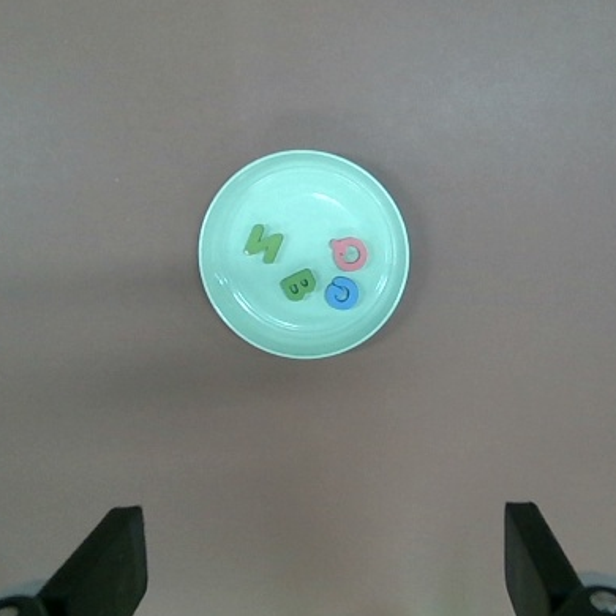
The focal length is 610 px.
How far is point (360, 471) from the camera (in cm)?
64.4
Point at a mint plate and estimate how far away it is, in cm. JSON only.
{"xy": [304, 195], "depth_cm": 58.5}
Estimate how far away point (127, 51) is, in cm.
56.6
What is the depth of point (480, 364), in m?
0.62
